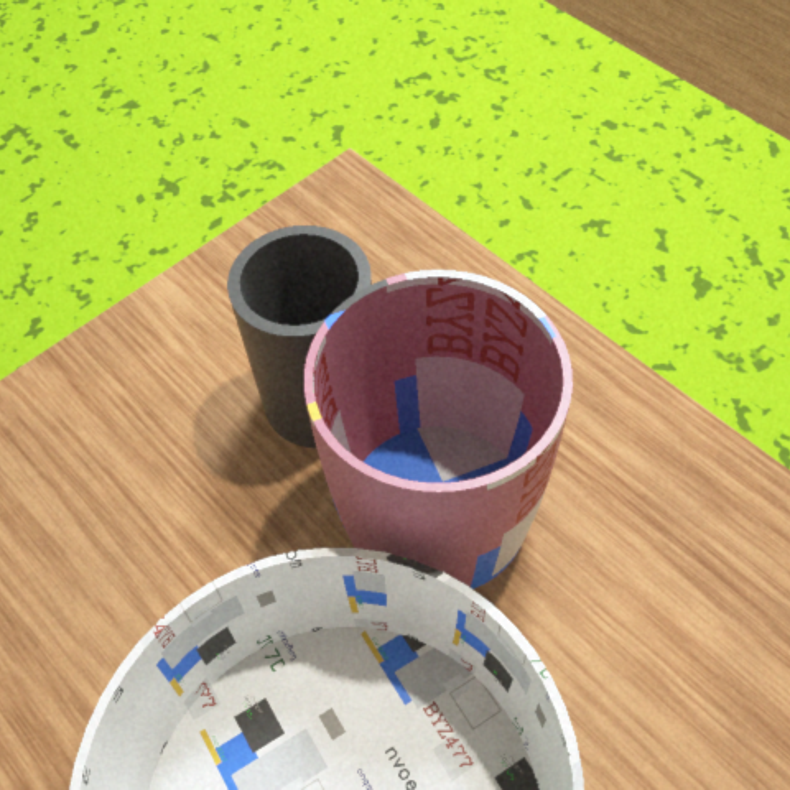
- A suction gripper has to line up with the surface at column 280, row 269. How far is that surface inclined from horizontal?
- 89 degrees.
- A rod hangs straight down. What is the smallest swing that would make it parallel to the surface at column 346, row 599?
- 4 degrees.
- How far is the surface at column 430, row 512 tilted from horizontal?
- 89 degrees.
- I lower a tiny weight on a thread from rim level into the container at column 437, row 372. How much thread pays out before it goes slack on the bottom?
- 0.090 m.
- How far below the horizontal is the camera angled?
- 57 degrees.
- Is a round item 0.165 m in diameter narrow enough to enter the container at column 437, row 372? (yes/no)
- No.
